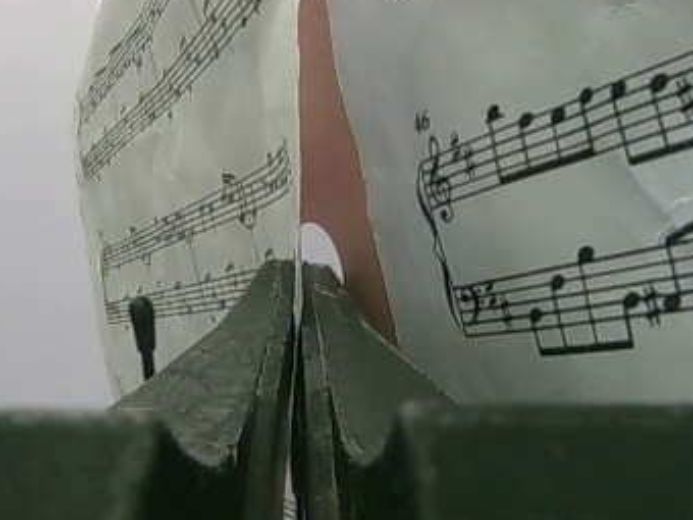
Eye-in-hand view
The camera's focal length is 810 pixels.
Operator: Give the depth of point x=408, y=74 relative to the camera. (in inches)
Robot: 4.9 inches
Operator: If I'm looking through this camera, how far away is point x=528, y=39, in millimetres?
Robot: 105 millimetres
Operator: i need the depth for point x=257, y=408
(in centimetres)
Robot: 8.4 centimetres
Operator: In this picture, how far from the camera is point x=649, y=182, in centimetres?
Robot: 9.5 centimetres
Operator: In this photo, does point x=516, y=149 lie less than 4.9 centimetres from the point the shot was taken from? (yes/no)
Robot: no
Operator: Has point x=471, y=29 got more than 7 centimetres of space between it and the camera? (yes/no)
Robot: yes
